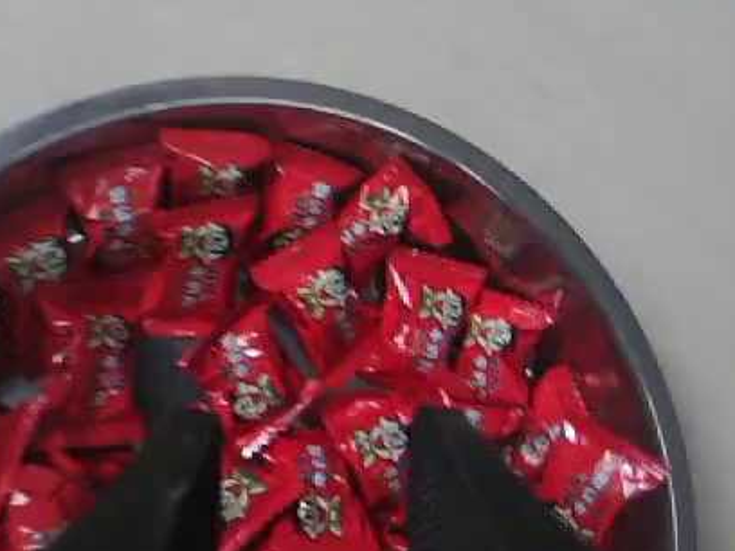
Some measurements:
Looking through the camera, the spot at (x=352, y=242) is about 25.2 centimetres away.
When the spot at (x=444, y=427) and the spot at (x=647, y=362) are compared by camera distance, the farther is the spot at (x=647, y=362).
From the viewpoint of this photo, the spot at (x=2, y=478) is 21.5 centimetres away.
The depth gap between the spot at (x=283, y=499) and the farther spot at (x=719, y=456) is 6.4 centimetres.
In this image, the depth of the spot at (x=685, y=398) is roughly 29.5 centimetres.
From the spot at (x=352, y=242) to the spot at (x=283, y=499) it is 7.3 centimetres.
